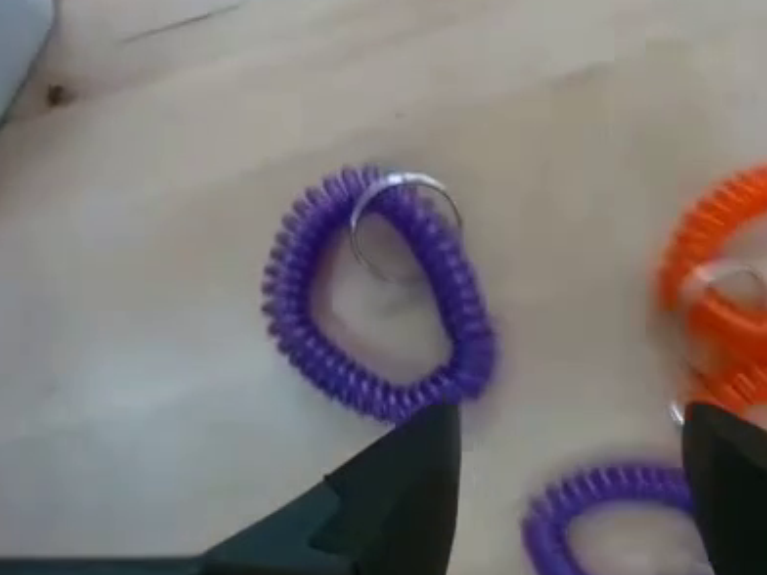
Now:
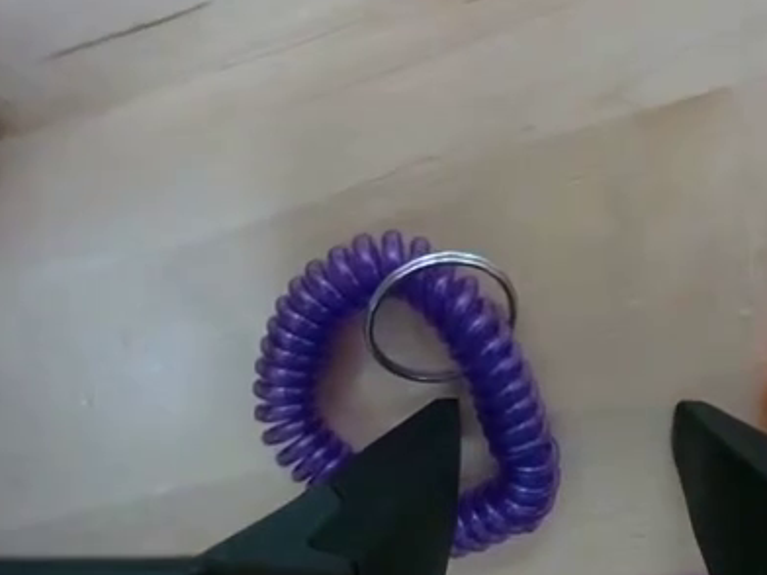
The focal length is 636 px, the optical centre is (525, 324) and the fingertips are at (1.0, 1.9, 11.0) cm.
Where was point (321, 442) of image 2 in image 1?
[312, 333]
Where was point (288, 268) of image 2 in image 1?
[291, 196]
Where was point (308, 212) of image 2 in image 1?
[308, 152]
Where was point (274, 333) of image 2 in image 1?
[279, 246]
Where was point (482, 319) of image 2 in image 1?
[436, 228]
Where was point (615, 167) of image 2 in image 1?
[537, 119]
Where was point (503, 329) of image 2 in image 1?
[453, 234]
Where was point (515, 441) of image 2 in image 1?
[465, 321]
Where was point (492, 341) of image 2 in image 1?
[444, 244]
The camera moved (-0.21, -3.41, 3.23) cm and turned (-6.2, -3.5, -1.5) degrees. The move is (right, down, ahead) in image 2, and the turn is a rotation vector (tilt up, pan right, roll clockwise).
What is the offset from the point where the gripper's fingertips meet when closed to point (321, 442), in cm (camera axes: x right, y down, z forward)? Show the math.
Same point in image 1: (312, 333)
Lens distortion: small
With the camera's turn undone = (312, 333) rotated by (6.2, 3.5, 1.5) degrees = (354, 259)
Parallax in y = 259 - 442 = -183 px
Pixels from centre = 259 - 324 = -65 px
Depth = (focal length * move down - pixels from centre * move ahead) / parallax = (636 * (-3.41) - (-65) * 3.23) / (-183) = (-2168.76 - (-209.95)) / (-183) = -1958.81 / (-183) = 10.7 cm
Right of the camera = (x - centre x) * depth / focal length = (321 - 525) * 10.7 / 636 = -3.4 cm
Down from the camera = (y - centre y) * depth / focal length = (442 - 324) * 10.7 / 636 = 2.0 cm
Offset = (right, down, depth) - fingertips = (-3.4, 2.0, 10.7) - (1.0, 1.9, 11.0) = (-4.4, 0.1, -0.3) cm
If I closed now, would that point be between the fingertips? maybe
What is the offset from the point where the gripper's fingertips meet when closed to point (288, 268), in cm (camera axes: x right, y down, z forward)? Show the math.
Same point in image 1: (291, 196)
Lens distortion: small
With the camera's turn undone = (291, 196) rotated by (6.2, 3.5, 1.5) degrees = (333, 120)
Parallax in y = 120 - 268 = -148 px
Pixels from centre = 120 - 324 = -204 px
Depth = (focal length * move down - pixels from centre * move ahead) / parallax = (636 * (-3.41) - (-204) * 3.23) / (-148) = (-2168.76 - (-658.92)) / (-148) = -1509.84 / (-148) = 10.2 cm
Right of the camera = (x - centre x) * depth / focal length = (288 - 525) * 10.2 / 636 = -3.8 cm
Down from the camera = (y - centre y) * depth / focal length = (268 - 324) * 10.2 / 636 = -0.9 cm
Offset = (right, down, depth) - fingertips = (-3.8, -0.9, 10.2) - (1.0, 1.9, 11.0) = (-4.8, -2.8, -0.8) cm
If I closed now, would that point be between the fingertips? no
